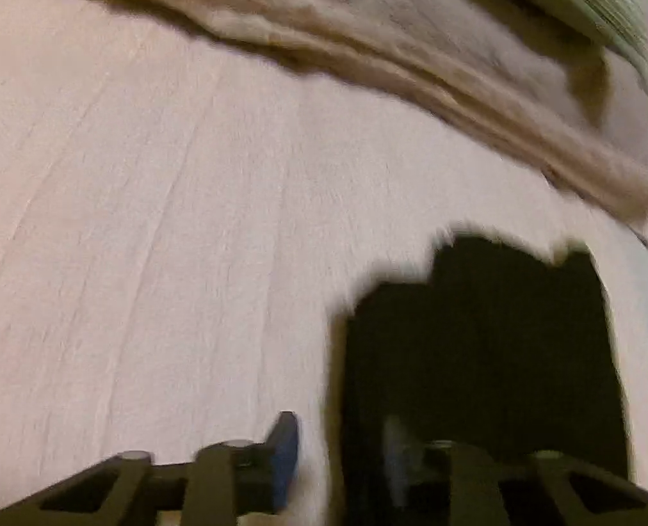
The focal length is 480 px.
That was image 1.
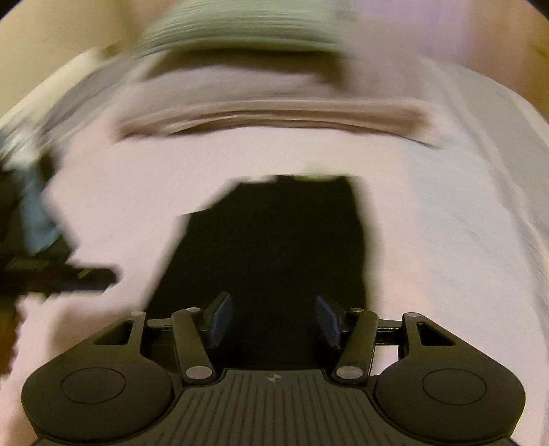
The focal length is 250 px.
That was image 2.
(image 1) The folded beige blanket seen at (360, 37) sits 0.343 m from the camera.
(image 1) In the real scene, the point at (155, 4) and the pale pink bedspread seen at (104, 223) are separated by 0.228 m, point to point.
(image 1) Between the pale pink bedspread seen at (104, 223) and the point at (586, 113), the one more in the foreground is the pale pink bedspread seen at (104, 223).
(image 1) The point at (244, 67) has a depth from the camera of 0.316 m.
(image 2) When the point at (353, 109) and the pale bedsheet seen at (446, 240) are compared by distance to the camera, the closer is the pale bedsheet seen at (446, 240).
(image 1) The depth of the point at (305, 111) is 0.314 m.
